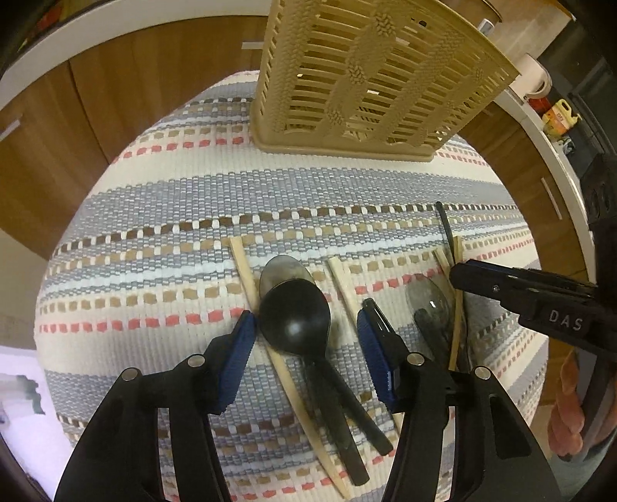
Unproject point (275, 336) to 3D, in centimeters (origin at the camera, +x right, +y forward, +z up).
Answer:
(-1.6, 11.2, -4.0)

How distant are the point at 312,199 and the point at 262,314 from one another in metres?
0.086

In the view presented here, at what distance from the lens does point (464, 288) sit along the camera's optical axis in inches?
5.90

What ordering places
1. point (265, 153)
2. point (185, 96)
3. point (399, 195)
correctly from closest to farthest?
point (265, 153) < point (399, 195) < point (185, 96)

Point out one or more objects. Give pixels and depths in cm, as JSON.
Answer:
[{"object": "basket", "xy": [370, 77], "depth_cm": 10.8}, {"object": "black spoon", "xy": [295, 319], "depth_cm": 11.0}]

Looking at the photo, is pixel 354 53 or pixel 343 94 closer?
pixel 354 53

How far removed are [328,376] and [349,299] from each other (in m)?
0.049

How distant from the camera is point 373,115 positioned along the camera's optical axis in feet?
0.465

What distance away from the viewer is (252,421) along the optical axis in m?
0.108

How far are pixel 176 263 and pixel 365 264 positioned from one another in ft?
0.395

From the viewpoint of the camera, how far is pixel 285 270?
13.4cm

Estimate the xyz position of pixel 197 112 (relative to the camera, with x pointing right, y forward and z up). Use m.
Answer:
(-0.095, 0.161, 0.123)

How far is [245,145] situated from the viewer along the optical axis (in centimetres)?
16.3

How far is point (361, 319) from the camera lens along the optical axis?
11.1 centimetres

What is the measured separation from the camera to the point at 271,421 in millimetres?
111

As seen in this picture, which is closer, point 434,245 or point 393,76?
point 393,76

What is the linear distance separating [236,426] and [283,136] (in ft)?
0.623

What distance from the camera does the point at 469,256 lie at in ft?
0.615
